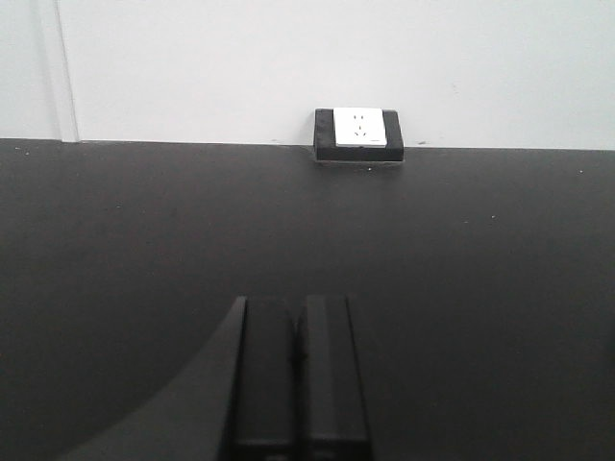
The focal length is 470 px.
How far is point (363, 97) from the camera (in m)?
0.84
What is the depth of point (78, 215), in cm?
57.4
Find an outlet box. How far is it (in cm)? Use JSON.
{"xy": [359, 125], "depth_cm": 80.5}
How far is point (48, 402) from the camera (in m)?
0.31
